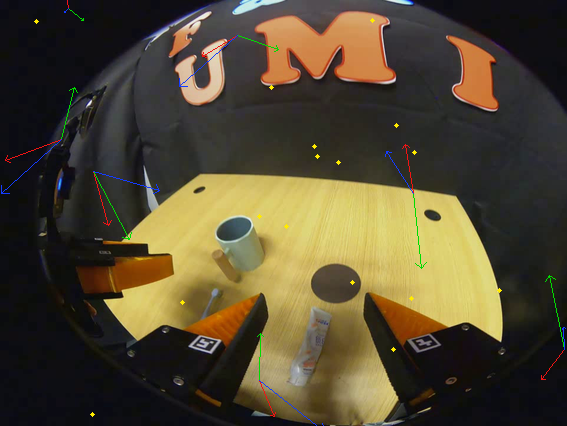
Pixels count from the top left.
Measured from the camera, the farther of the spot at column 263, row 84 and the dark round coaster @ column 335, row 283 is the spot at column 263, row 84.
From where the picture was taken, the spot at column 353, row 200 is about 439mm away.
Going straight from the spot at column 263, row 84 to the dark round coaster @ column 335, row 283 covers 542mm.
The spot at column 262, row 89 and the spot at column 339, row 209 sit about 414mm from each other.
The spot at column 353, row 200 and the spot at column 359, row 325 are 325mm apart.
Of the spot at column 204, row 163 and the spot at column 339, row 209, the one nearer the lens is the spot at column 339, row 209.
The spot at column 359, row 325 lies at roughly 201mm from the camera.
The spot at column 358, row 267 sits 285mm from the camera.
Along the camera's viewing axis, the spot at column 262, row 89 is 403mm out.
